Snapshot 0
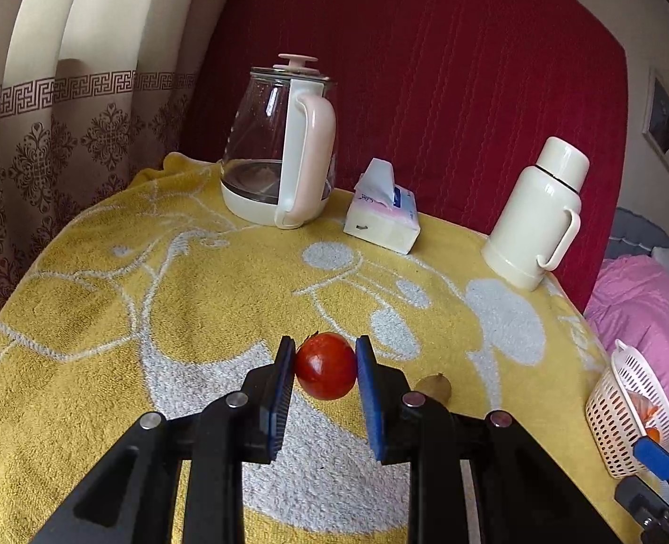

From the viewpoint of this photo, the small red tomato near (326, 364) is 11 cm away.
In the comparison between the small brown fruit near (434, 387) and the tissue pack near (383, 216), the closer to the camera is the small brown fruit.
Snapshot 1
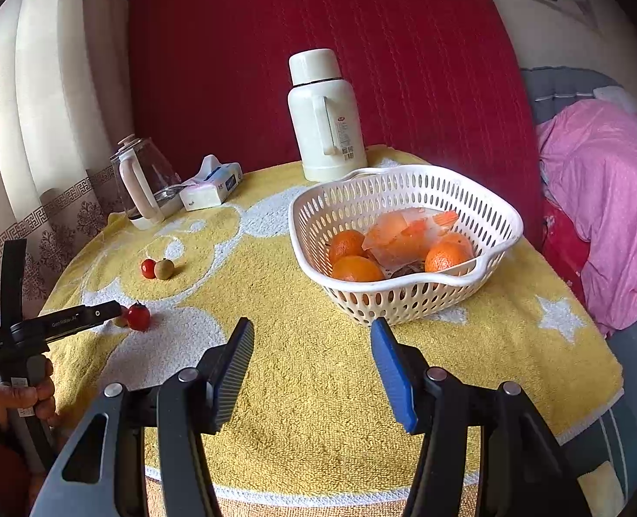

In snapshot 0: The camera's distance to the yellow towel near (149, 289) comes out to 20 cm.
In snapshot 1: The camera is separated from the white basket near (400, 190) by 27 cm.
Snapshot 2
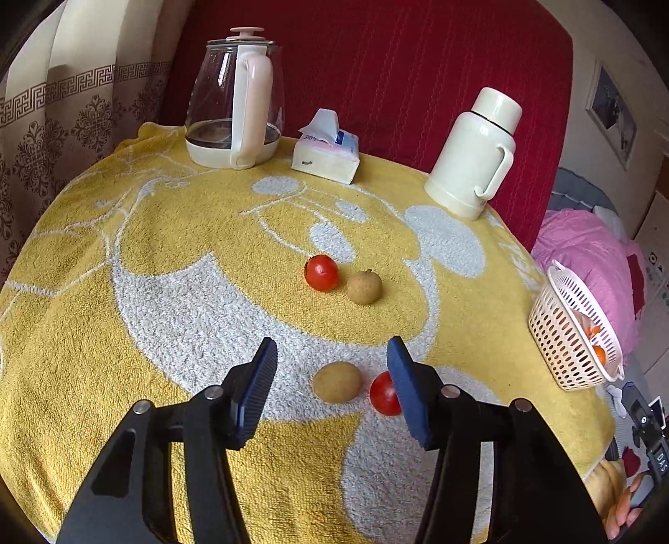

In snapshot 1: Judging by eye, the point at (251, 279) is 27 cm from the camera.
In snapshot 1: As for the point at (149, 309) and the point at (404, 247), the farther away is the point at (149, 309).
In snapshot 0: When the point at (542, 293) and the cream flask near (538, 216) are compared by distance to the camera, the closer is the cream flask near (538, 216).
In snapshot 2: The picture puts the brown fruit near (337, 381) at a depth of 14 cm.
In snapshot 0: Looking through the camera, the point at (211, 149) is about 83 cm away.
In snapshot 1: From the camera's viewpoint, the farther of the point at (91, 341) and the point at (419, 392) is the point at (91, 341).
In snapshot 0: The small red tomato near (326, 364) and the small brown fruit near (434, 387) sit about 11 cm from each other.
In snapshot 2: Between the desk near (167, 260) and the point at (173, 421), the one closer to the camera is the point at (173, 421).
